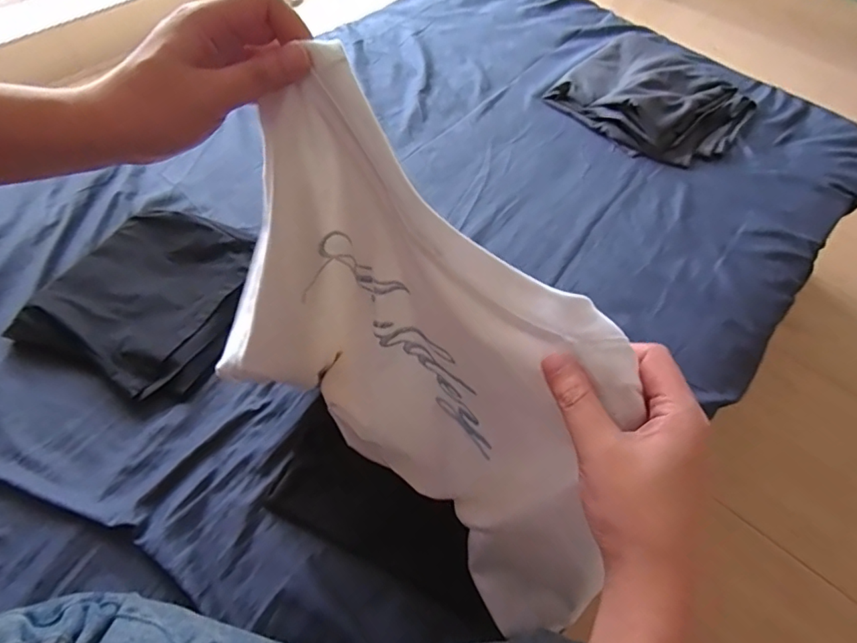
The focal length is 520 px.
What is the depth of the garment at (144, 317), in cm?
69.7
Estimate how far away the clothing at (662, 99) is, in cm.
97.1
